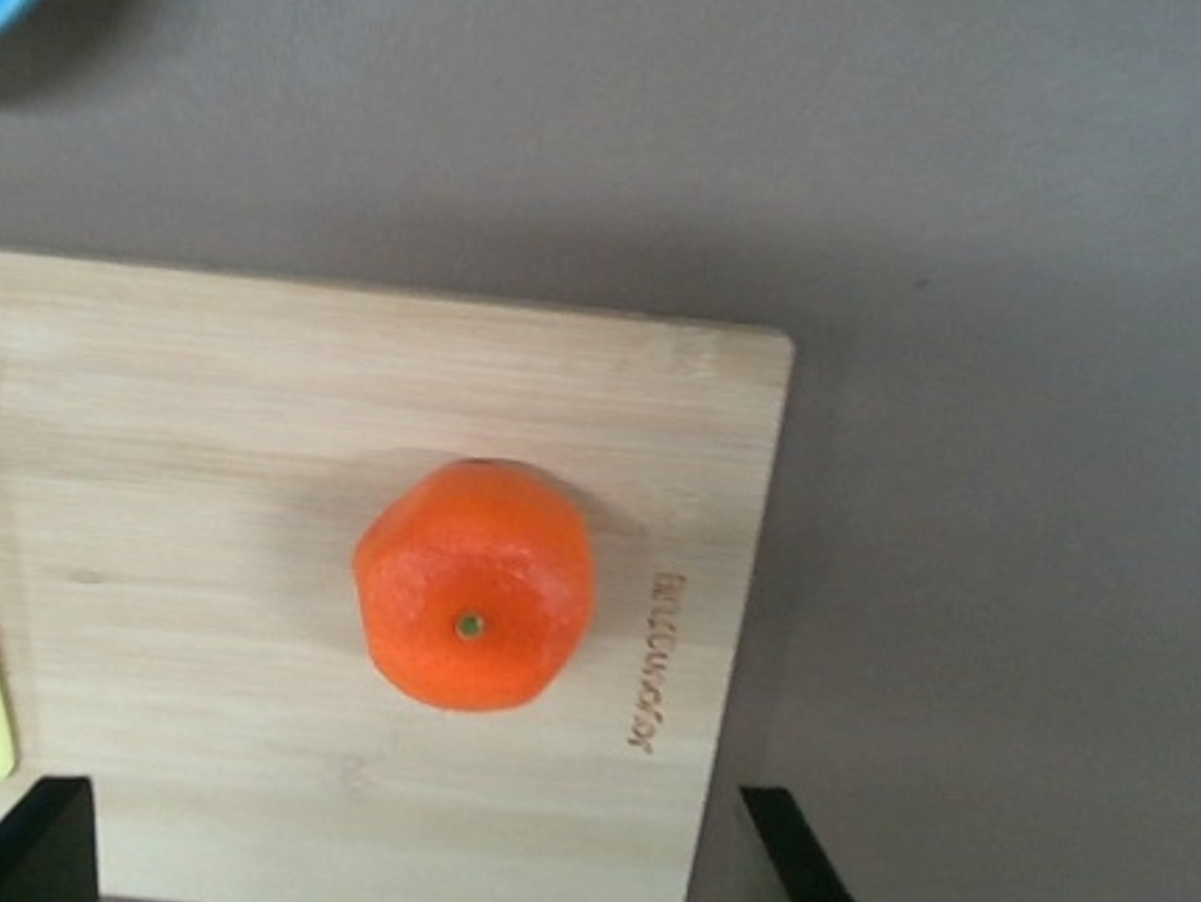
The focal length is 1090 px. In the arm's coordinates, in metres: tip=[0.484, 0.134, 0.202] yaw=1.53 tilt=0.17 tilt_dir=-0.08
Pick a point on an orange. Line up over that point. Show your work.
Orange: at (470, 585)
Where the gripper would land: (450, 520)
Error right in the picture: about 0.006 m
Error up in the picture: about -0.017 m
Picture right, in the arm's axes = (cos(yaw), sin(yaw)) = (cos(1.53), sin(1.53)) = (0.041, 0.999)
Picture up, in the arm's axes = (-sin(yaw), cos(yaw)) = (-0.999, 0.041)
Move = error right * picture right + error up * picture up = 0.006 * (0.041, 0.999) + (-0.017) * (-0.999, 0.041) = (0.017, 0.005) m
New position = tip + move = (0.484, 0.134) + (0.017, 0.005) = (0.501, 0.139) m
Distance to move = sqrt(0.017^2 + 0.005^2) = 0.018 m
Lined up before the move (within 0.02 m)? 0.018 < 0.02, so yes
